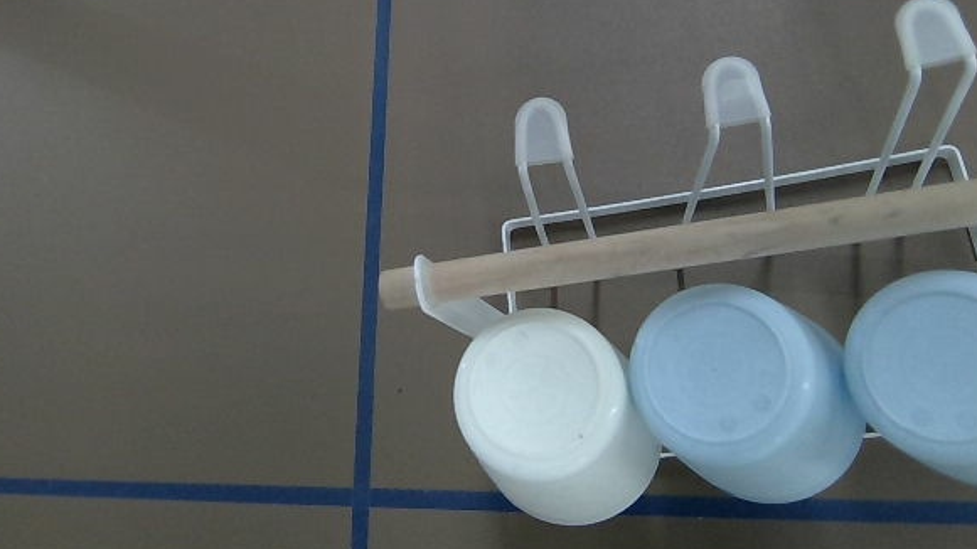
Query: If you sort the IKEA cup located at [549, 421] and the wooden dowel by negative x ascending, which is at index 0, the wooden dowel or the IKEA cup?
Result: the wooden dowel
Query: After rotating the picture half a turn, is the wooden dowel on the right or left of the IKEA cup?
Result: left
